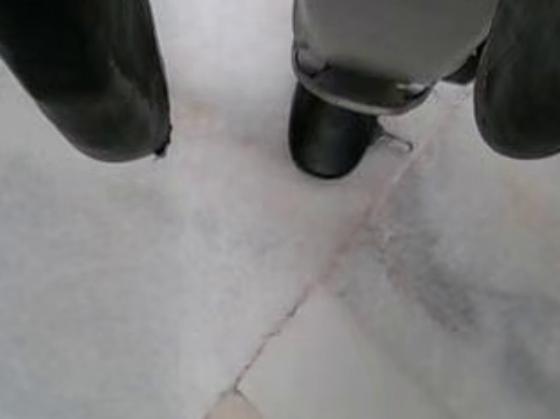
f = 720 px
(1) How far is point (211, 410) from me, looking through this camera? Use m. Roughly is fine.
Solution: 0.60 meters
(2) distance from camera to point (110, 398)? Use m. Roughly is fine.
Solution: 0.60 meters
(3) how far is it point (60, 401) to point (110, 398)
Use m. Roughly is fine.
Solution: 0.04 meters
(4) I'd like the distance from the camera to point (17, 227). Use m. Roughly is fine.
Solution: 0.60 meters
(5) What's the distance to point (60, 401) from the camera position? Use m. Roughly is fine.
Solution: 0.60 meters
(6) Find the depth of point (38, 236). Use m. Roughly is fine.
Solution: 0.60 meters
